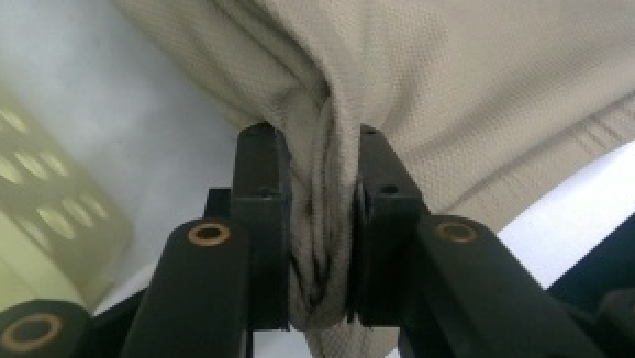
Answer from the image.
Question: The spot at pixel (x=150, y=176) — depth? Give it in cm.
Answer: 15.0cm.

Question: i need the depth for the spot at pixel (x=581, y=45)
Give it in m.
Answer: 0.160m.

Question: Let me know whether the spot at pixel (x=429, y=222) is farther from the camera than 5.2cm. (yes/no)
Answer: Yes.

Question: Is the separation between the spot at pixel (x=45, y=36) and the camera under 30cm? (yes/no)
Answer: Yes.

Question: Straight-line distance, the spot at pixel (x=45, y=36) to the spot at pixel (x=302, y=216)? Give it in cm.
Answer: 10.3cm.

